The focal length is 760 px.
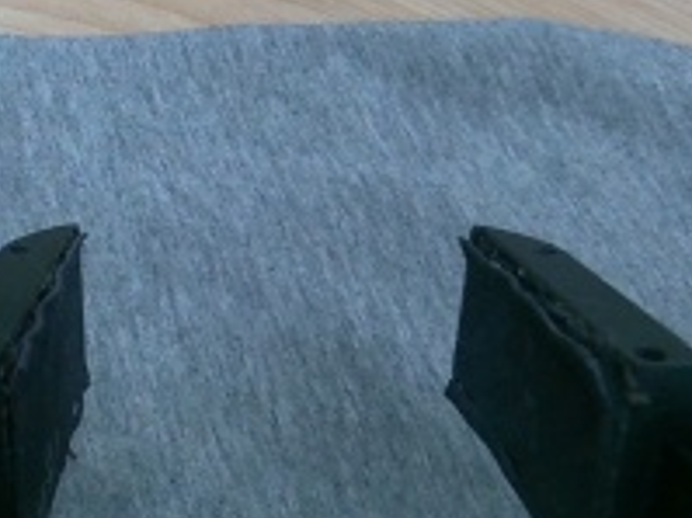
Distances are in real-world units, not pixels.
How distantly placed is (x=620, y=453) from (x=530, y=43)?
0.358ft

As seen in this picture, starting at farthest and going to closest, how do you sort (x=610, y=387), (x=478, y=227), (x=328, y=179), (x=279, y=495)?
(x=328, y=179) → (x=279, y=495) → (x=478, y=227) → (x=610, y=387)

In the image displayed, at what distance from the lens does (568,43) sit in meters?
0.16

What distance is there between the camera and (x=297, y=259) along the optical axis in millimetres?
138

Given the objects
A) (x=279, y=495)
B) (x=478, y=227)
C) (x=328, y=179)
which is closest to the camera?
(x=478, y=227)

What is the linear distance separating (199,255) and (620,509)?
0.08 meters

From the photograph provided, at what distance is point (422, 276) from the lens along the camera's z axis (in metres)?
0.14

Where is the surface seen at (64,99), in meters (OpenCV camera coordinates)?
(-0.057, -0.032, 0.144)

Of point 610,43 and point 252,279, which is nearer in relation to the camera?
point 252,279

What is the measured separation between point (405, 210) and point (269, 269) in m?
0.03

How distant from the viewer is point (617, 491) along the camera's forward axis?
0.247ft

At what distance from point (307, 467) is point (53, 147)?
76 millimetres

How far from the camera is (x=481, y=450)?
5.16 inches

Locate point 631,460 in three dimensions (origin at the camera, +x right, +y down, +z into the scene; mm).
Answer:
(25, 18, 74)

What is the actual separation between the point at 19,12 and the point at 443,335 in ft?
0.37

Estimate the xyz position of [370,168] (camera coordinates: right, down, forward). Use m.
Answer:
(0.004, -0.018, 0.149)

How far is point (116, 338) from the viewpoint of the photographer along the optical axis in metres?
0.13

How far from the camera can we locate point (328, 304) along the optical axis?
5.36 inches

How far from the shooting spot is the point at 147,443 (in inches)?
4.77

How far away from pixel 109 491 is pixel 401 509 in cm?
4.7

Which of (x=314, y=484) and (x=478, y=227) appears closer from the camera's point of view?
(x=478, y=227)

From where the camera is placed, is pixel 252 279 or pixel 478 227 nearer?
pixel 478 227

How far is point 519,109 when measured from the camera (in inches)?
6.32
